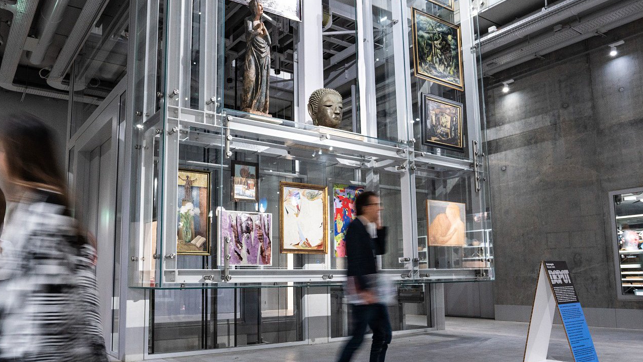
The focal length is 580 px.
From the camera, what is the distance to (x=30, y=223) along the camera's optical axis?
4.53ft

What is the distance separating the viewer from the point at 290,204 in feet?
18.2

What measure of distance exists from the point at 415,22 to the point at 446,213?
2.26m

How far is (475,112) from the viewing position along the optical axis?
23.9 feet

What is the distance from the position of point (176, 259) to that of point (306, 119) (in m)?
2.92

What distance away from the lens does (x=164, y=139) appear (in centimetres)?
464

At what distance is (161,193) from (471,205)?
3819mm

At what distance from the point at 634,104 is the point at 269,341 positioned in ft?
23.3

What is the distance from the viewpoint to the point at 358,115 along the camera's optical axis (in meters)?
7.02

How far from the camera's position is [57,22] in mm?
8484

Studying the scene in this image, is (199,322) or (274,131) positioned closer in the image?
(274,131)

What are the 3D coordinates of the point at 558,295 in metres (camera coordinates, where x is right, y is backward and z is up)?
(2.10, -5.39, -1.01)

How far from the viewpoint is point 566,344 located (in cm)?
718

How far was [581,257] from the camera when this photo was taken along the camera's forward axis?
34.6ft

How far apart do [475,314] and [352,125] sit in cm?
707

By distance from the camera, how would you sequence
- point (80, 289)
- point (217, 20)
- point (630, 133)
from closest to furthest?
point (80, 289)
point (217, 20)
point (630, 133)

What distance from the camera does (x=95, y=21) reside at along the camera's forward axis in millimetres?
8290

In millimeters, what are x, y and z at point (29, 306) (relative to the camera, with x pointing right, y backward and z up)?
(-685, -1350, -294)

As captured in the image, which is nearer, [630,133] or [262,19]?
[262,19]

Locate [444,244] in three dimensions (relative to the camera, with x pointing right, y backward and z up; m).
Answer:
(1.34, -6.55, -0.69)

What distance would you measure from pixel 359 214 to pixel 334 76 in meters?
3.54

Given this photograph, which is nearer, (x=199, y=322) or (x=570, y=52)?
(x=199, y=322)

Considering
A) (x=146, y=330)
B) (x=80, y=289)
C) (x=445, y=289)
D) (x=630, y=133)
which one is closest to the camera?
(x=80, y=289)
